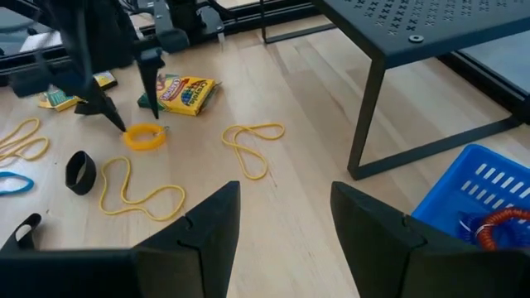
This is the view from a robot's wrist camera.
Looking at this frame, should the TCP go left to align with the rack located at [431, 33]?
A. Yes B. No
B
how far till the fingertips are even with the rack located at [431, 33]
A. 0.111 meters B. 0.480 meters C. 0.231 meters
A
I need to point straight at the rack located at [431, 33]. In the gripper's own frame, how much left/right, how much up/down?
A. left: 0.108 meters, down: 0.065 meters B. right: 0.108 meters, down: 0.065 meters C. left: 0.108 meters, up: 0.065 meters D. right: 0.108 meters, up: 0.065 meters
D
